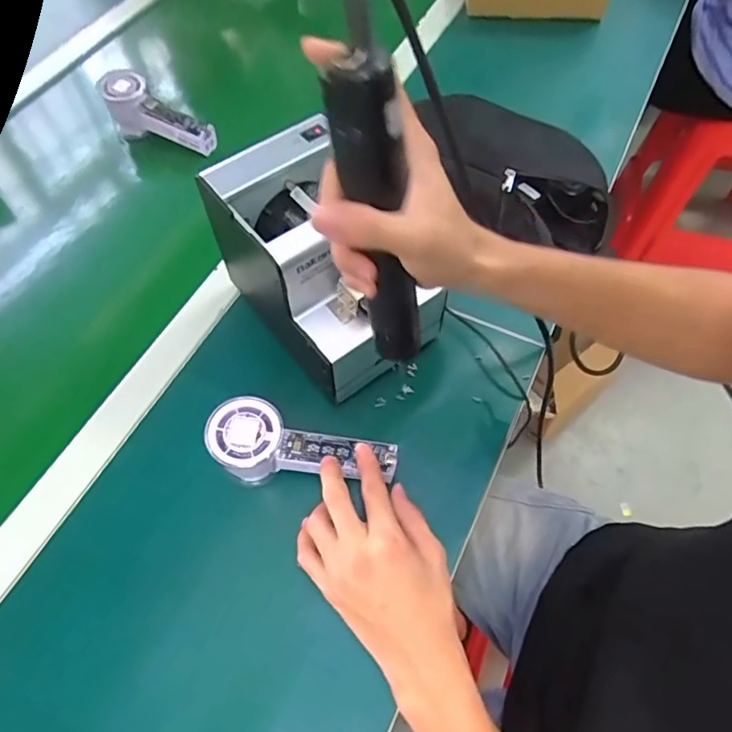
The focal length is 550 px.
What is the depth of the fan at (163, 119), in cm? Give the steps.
Edge pixels: (98, 80), (207, 157)
Actual span ≈ 16.5 cm
Apparent span = sqrt((207 - 98)^2 + (157 - 80)^2) = 133 px
Depth = focal length * actual span / apparent span = 550 * 16.5 / 133 = 68.2 cm
